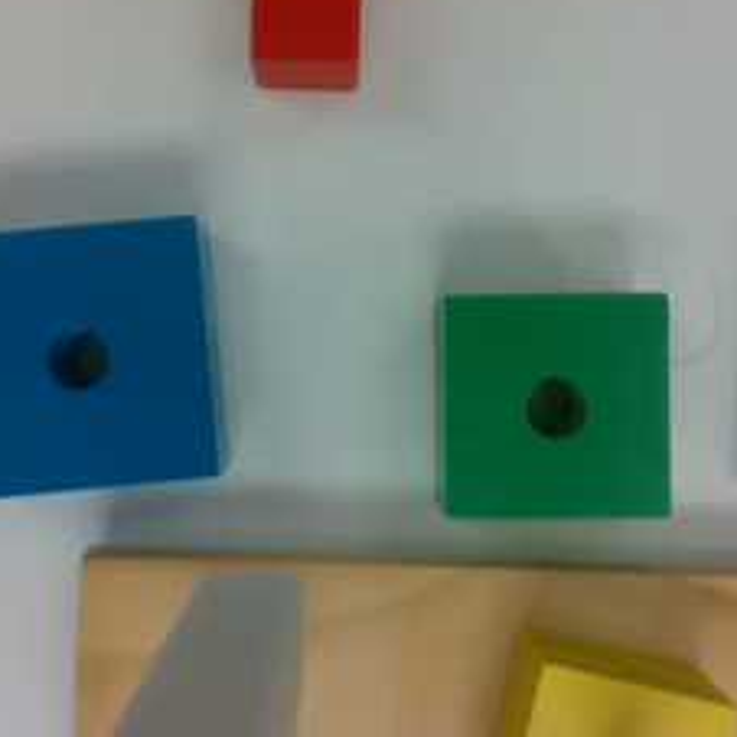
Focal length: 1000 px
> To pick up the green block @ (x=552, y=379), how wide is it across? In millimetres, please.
59 mm
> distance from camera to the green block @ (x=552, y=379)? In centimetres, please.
28 cm
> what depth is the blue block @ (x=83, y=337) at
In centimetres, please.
28 cm
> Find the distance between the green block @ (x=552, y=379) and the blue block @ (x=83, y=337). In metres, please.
0.13 m
